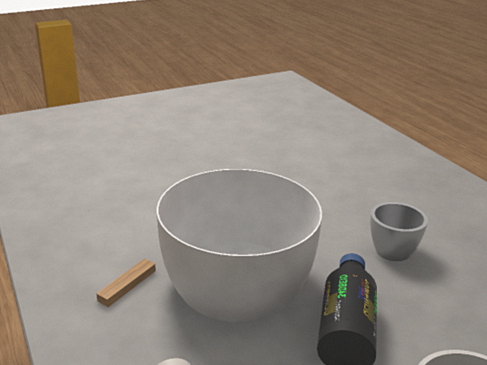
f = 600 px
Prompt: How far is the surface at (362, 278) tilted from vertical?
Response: 69°

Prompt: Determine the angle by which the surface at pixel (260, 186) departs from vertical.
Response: 1°

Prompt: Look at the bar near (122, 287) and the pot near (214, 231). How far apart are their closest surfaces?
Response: 24 millimetres

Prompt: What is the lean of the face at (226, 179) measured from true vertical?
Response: 1°

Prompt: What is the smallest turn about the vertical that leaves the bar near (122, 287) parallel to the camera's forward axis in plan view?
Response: 32°

